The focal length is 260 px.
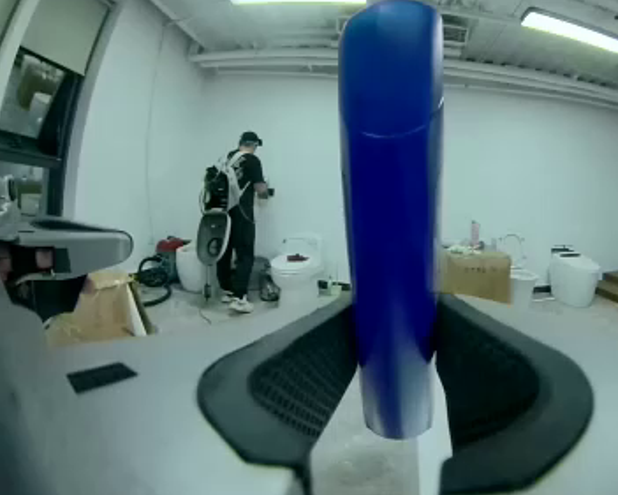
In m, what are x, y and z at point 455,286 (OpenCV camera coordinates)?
(1.178, 0.385, 2.054)

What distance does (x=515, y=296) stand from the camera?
2142 millimetres

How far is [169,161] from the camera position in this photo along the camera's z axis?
10.445ft

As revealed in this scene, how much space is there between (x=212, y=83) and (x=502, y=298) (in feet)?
13.920

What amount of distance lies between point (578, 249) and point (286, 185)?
3.805 metres

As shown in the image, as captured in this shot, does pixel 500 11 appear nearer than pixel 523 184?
Yes

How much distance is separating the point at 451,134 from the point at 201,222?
2733 mm

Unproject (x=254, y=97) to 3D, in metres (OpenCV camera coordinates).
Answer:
(-0.794, -1.820, 3.113)

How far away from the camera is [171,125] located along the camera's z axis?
119.80 inches

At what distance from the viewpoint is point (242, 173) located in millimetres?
2419

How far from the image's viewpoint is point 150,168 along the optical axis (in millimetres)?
2895

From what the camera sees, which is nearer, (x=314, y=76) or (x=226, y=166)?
(x=226, y=166)

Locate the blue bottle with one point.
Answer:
(395,208)

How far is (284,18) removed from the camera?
2190 millimetres

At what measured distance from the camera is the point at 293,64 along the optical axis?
2.574 m

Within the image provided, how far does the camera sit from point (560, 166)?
216.2cm

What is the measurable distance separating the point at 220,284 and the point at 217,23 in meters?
2.836
